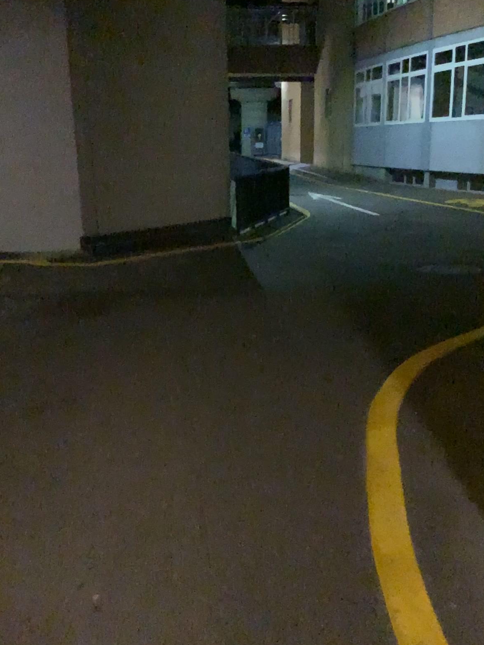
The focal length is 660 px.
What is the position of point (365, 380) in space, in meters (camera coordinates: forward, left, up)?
(4.11, -0.78, -0.36)

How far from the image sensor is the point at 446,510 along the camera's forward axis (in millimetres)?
2666

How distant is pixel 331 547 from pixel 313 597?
0.28 meters

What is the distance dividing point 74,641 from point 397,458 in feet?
5.46

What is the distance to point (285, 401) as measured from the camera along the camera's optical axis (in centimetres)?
382

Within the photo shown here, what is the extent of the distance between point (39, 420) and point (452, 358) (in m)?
2.69

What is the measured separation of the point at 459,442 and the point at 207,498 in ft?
4.23

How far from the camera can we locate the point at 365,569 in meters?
2.34

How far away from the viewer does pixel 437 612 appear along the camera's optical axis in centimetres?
213

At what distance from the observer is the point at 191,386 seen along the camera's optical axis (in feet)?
13.4

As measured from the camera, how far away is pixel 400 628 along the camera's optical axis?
2.07 m

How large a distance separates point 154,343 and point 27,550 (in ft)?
8.26

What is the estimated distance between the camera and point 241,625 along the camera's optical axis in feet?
6.91

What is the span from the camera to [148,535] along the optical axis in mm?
2567

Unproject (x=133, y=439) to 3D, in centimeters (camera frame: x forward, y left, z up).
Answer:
(337, 55, -59)

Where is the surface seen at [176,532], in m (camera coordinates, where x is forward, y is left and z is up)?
(2.59, 0.25, -0.81)

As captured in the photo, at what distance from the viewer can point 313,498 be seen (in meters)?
2.81
